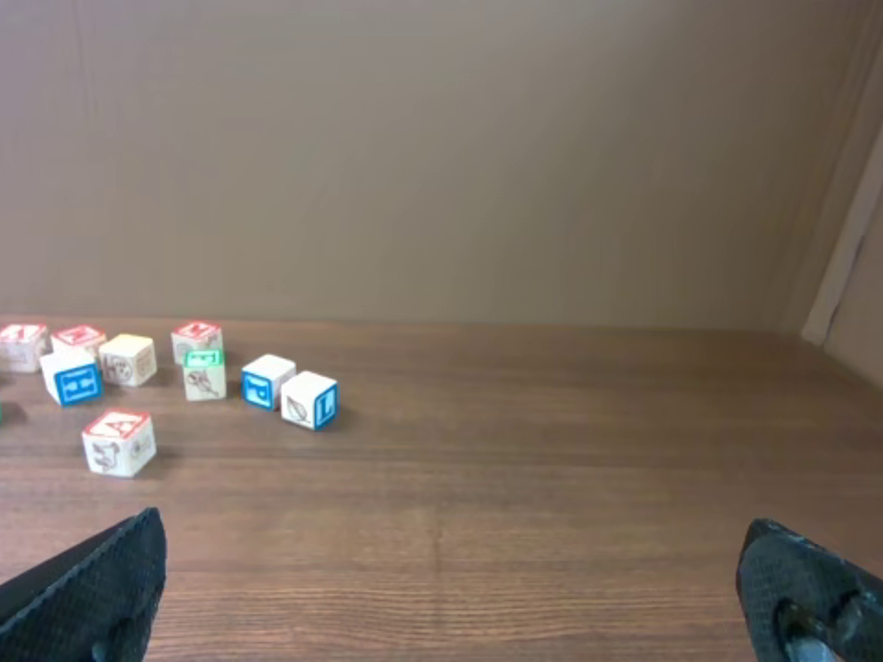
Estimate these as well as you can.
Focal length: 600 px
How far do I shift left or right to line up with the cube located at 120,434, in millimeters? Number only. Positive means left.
+210

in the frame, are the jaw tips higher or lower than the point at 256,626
higher

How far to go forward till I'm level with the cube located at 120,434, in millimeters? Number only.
237

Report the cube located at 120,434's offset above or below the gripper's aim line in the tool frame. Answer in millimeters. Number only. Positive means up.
-144

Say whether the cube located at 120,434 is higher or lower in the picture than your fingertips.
higher

